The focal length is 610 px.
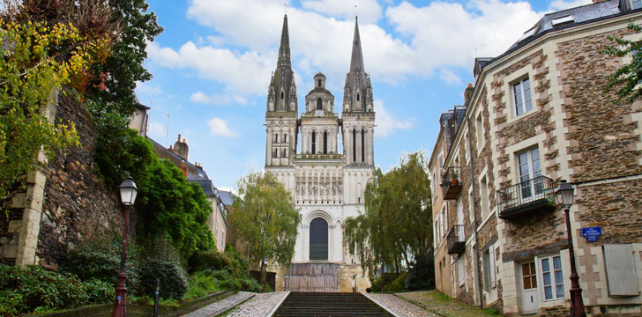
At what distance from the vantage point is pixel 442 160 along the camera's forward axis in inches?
1198

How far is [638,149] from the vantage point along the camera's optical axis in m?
14.8

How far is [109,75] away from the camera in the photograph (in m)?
23.0

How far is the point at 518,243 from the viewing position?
1667cm

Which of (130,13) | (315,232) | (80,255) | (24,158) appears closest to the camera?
(24,158)

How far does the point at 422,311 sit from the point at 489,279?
279 centimetres

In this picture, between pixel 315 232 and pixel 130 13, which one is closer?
pixel 130 13

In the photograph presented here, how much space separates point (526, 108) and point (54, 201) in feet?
41.3

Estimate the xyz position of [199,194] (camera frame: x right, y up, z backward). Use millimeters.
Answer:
(-5914, -1742, -29906)

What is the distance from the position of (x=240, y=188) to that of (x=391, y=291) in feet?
54.0

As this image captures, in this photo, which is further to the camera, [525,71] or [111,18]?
[111,18]

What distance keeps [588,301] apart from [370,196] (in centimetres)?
3170

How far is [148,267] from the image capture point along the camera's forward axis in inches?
693

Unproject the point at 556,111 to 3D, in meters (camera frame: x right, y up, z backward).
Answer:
(6.11, 1.23, -15.93)

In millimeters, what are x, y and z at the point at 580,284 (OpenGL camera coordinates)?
(6105, -2975, -14414)

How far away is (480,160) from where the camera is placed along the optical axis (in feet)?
67.0

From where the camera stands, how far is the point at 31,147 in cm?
1058

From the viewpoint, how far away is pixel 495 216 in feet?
60.2

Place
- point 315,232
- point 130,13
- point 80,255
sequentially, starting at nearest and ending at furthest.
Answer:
point 80,255, point 130,13, point 315,232

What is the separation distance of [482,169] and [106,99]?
13.3 meters

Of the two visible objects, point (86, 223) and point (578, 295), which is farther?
point (86, 223)

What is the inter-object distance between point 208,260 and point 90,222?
13.6m

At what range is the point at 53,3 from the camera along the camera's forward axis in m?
17.2
